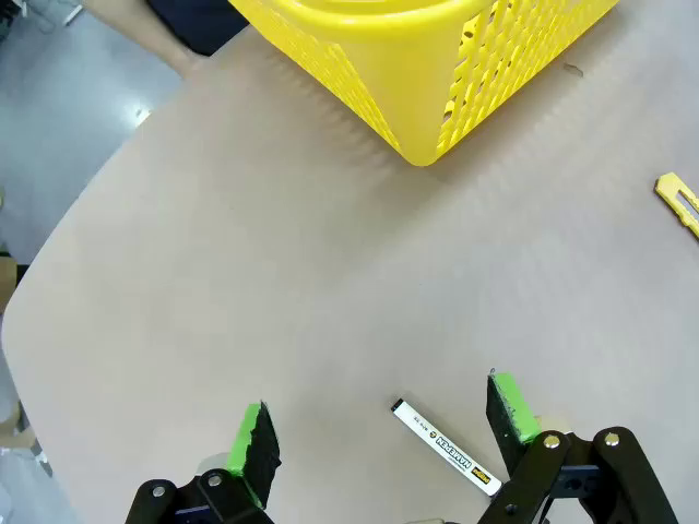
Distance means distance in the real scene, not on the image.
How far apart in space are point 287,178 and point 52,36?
3.030m

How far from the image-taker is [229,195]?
280mm

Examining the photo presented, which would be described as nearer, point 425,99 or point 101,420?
point 425,99

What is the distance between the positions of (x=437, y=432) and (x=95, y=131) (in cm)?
195.8

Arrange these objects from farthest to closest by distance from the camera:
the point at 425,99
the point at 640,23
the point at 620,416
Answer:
the point at 640,23 → the point at 620,416 → the point at 425,99

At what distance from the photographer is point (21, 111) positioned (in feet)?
5.837

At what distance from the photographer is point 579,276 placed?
0.221m

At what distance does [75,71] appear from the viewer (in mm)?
1689

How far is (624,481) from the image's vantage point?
66 mm

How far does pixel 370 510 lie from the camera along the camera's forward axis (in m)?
0.226

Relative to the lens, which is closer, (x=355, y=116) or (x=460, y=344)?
(x=460, y=344)

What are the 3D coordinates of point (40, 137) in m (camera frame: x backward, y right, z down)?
(-1.652, -1.722, -0.723)

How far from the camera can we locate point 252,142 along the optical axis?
283mm

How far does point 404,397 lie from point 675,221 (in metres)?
0.228

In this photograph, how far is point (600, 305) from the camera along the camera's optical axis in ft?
0.708

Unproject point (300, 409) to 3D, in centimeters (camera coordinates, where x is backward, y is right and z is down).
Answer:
(-24.5, -3.1, 9.4)

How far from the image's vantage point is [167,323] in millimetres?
276

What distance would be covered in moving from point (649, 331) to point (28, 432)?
7.312 ft

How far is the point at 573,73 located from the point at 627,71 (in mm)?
53

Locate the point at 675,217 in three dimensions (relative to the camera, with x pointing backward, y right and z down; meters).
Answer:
(-0.209, 0.232, -0.034)

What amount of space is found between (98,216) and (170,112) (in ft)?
0.376

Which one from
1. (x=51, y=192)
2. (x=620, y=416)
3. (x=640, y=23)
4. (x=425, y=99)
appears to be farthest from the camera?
(x=51, y=192)

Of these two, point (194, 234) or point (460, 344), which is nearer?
point (460, 344)
